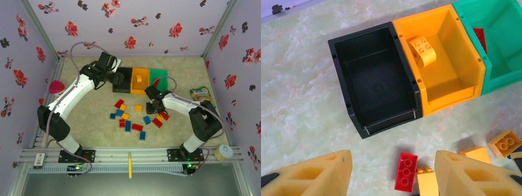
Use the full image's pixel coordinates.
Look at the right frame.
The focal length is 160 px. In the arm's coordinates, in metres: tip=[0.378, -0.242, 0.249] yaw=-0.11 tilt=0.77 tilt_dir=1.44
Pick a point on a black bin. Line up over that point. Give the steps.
Black bin: pixel (375, 82)
Spot straight below the gripper: (391, 143)
Gap right in the image ~ -0.035 m
Gap up in the image ~ 0.126 m
Image right, in the arm's axes = (cos(yaw), sin(yaw)) = (cos(-0.11), sin(-0.11)) = (0.994, -0.110)
Image up, in the arm's axes = (-sin(yaw), cos(yaw)) = (0.110, 0.994)
Move = gap right * image right + gap up * image up = -0.035 * (0.994, -0.110) + 0.126 * (0.110, 0.994) = (-0.021, 0.129) m
Goal = tip + move = (0.378, -0.242) + (-0.021, 0.129) = (0.357, -0.113) m
Distance to move = sqrt((-0.021)**2 + 0.129**2) = 0.131 m
Lined up already (within 0.02 m)? 0.131 >= 0.02, so no
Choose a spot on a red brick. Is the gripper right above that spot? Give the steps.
Red brick: pixel (405, 172)
Spot straight below the gripper: (391, 143)
Gap right in the image ~ 0.027 m
Gap up in the image ~ -0.051 m
Image right, in the arm's axes = (cos(yaw), sin(yaw)) = (cos(-0.11), sin(-0.11)) = (0.994, -0.110)
Image up, in the arm's axes = (-sin(yaw), cos(yaw)) = (0.110, 0.994)
Move = gap right * image right + gap up * image up = 0.027 * (0.994, -0.110) + (-0.051) * (0.110, 0.994) = (0.021, -0.054) m
Goal = tip + move = (0.378, -0.242) + (0.021, -0.054) = (0.399, -0.296) m
Distance to move = sqrt(0.021**2 + (-0.054)**2) = 0.058 m
Lined up (within 0.02 m)? 0.058 >= 0.02, so no
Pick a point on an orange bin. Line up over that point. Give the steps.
Orange bin: pixel (448, 77)
Spot straight below the gripper: (391, 143)
Gap right in the image ~ 0.124 m
Gap up in the image ~ 0.137 m
Image right, in the arm's axes = (cos(yaw), sin(yaw)) = (cos(-0.11), sin(-0.11)) = (0.994, -0.110)
Image up, in the arm's axes = (-sin(yaw), cos(yaw)) = (0.110, 0.994)
Move = gap right * image right + gap up * image up = 0.124 * (0.994, -0.110) + 0.137 * (0.110, 0.994) = (0.138, 0.123) m
Goal = tip + move = (0.378, -0.242) + (0.138, 0.123) = (0.516, -0.119) m
Distance to move = sqrt(0.138**2 + 0.123**2) = 0.185 m
Lined up already (within 0.02 m)? 0.185 >= 0.02, so no
